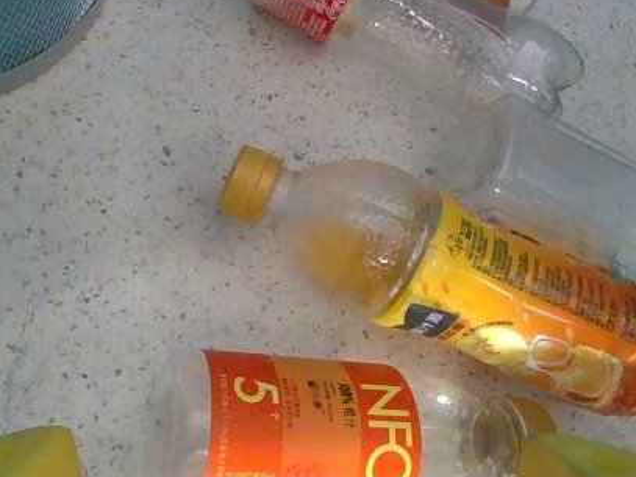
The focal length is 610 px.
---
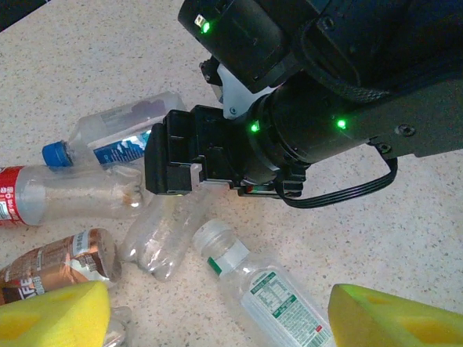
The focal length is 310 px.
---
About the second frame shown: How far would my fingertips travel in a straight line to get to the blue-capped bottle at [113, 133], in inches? about 10.7 inches
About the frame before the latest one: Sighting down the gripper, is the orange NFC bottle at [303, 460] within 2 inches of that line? no
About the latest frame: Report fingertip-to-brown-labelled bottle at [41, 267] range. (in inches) about 9.0 inches
